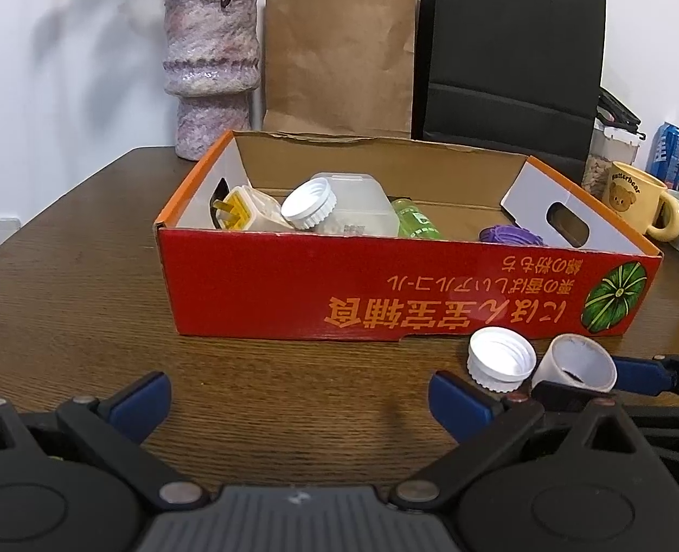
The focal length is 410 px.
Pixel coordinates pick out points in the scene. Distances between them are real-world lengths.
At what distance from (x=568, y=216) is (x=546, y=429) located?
313mm

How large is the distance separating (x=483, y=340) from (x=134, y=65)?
64.6 centimetres

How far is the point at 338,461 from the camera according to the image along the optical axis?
16.8 centimetres

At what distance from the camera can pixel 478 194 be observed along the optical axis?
1.424 ft

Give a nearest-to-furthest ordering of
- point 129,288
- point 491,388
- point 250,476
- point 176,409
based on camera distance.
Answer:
point 250,476, point 176,409, point 491,388, point 129,288

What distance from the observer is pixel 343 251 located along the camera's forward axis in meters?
0.198

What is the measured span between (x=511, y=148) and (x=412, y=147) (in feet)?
0.621

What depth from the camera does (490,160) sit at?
0.413m

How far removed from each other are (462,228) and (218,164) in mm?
239

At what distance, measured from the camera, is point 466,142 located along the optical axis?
49.6cm

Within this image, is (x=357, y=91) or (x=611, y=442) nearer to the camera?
(x=611, y=442)

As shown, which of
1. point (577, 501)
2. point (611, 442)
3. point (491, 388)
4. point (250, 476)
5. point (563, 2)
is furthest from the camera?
point (563, 2)

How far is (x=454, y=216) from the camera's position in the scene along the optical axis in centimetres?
41.7

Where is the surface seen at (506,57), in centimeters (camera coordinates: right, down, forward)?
(22.3, -27.9, 43.7)

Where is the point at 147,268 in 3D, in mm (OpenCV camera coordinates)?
(-146, -6, 285)

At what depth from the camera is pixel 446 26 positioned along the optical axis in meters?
0.422

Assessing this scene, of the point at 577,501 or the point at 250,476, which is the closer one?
the point at 577,501

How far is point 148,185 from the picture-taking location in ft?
1.419

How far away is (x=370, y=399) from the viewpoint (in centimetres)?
20.1

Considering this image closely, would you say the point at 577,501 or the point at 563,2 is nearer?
the point at 577,501

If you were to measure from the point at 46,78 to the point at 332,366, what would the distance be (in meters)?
0.734

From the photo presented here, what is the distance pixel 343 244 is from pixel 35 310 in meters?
0.219

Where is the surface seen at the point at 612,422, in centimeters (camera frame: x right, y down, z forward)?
(7.0, 3.6, 8.0)
